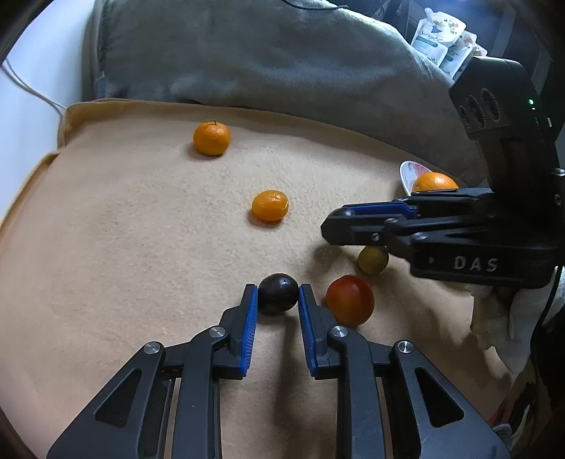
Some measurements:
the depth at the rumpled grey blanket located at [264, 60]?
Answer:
Around 18.3 cm
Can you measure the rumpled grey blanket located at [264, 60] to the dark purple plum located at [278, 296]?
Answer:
Around 23.7 cm
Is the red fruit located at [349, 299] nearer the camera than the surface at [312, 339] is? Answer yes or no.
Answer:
No
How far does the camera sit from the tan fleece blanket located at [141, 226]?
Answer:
Around 13.3 cm
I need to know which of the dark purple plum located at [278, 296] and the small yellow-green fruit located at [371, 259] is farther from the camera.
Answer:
The small yellow-green fruit
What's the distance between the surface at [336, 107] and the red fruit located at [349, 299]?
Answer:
Around 23.5 cm
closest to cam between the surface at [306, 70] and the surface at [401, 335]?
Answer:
The surface at [401, 335]
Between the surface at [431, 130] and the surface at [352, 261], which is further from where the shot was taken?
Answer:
The surface at [431, 130]
